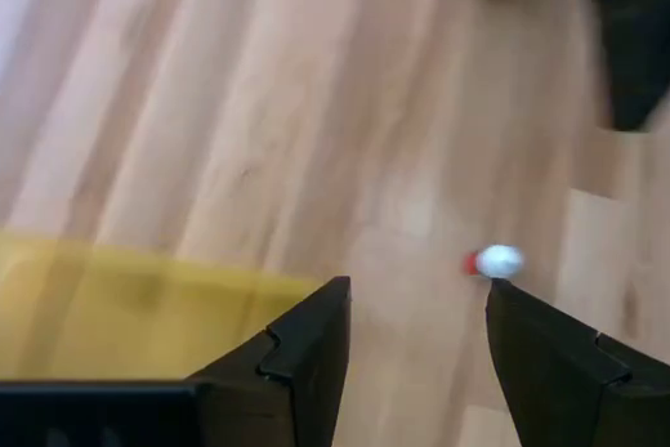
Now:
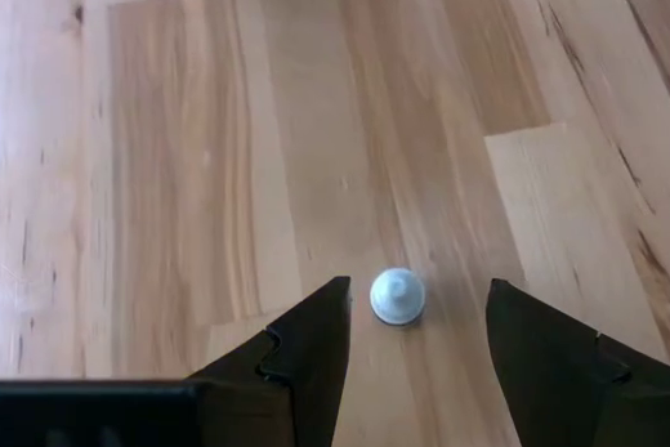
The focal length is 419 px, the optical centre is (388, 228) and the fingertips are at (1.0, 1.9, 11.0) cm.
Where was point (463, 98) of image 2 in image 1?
[569, 158]
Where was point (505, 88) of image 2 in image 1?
[597, 163]
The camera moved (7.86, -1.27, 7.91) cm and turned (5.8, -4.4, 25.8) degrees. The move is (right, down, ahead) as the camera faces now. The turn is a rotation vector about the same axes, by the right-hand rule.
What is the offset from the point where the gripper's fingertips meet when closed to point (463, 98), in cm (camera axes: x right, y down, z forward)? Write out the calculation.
In image 1: (569, 158)
Lens distortion: small
Without the rotation = (569, 158) rotated by (-5.8, 4.4, -25.8) degrees = (563, 119)
Parallax in x = 563 - 463 = 100 px
Pixels from centre = 563 - 388 = 175 px
Depth = (focal length × move right - pixels from centre × move ahead) / parallax = (419 × 7.86 - 175 × 7.91) / 100 = (3293.34 - 1384.25) / 100 = 1909.09 / 100 = 19.1 cm
Right of the camera = (x - centre x) × depth / focal length = (463 - 388) × 19.1 / 419 = 3.4 cm
Down from the camera = (y - centre y) × depth / focal length = (98 - 228) × 19.1 / 419 = -5.9 cm
Offset = (right, down, depth) - fingertips = (3.4, -5.9, 19.1) - (1.0, 1.9, 11.0) = (2.4, -7.8, 8.1) cm
Would the fingertips close on that exact spot? no
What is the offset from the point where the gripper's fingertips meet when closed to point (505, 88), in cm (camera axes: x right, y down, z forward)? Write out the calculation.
In image 1: (597, 163)
Lens distortion: small
Without the rotation = (597, 163) rotated by (-5.8, 4.4, -25.8) degrees = (591, 110)
Parallax in x = 591 - 505 = 86 px
Pixels from centre = 591 - 388 = 203 px
Depth = (focal length × move right - pixels from centre × move ahead) / parallax = (419 × 7.86 - 203 × 7.91) / 86 = (3293.34 - 1605.73) / 86 = 1687.61 / 86 = 19.6 cm
Right of the camera = (x - centre x) × depth / focal length = (505 - 388) × 19.6 / 419 = 5.5 cm
Down from the camera = (y - centre y) × depth / focal length = (88 - 228) × 19.6 / 419 = -6.5 cm
Offset = (right, down, depth) - fingertips = (5.5, -6.5, 19.6) - (1.0, 1.9, 11.0) = (4.5, -8.4, 8.6) cm
Would the fingertips close on that exact spot? no
